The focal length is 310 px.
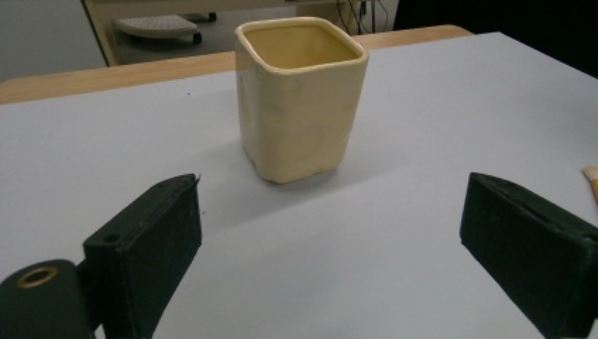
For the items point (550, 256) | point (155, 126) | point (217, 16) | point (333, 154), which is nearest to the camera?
point (550, 256)

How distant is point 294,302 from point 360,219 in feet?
0.28

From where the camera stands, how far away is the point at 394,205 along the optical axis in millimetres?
263

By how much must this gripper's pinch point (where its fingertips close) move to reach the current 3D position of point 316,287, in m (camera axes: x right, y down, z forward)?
(0.002, 0.072, 0.093)

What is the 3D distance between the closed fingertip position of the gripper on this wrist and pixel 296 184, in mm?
157

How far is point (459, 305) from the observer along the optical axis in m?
0.20

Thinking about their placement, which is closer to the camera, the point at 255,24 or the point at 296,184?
the point at 255,24

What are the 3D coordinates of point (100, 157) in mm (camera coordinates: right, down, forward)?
(-179, -11, 274)

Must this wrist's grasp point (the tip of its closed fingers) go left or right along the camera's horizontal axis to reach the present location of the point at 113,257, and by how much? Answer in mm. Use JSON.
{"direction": "left", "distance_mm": 46}

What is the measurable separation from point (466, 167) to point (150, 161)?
303mm

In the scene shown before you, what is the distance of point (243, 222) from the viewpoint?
0.24 meters

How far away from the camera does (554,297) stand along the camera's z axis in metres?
0.07

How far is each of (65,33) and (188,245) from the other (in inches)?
54.47

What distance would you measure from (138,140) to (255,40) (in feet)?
0.49

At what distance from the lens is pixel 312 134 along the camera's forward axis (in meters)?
0.23

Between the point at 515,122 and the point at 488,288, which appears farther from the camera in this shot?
the point at 515,122

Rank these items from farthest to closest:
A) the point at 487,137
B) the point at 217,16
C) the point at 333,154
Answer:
the point at 217,16
the point at 487,137
the point at 333,154

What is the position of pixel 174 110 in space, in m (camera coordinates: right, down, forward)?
(-0.136, -0.064, 0.331)

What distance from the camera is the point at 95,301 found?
6.1cm

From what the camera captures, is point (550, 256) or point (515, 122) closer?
point (550, 256)

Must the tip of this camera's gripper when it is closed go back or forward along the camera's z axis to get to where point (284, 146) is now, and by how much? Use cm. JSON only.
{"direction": "forward", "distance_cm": 11.5}

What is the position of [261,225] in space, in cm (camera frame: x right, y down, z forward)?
(-2.9, 4.3, 23.8)

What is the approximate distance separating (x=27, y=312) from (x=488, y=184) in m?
0.10

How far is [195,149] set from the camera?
11.47 inches

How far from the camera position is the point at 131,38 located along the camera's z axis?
65.95 inches

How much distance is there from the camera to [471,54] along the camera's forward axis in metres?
0.51

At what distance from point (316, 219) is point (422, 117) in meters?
0.20
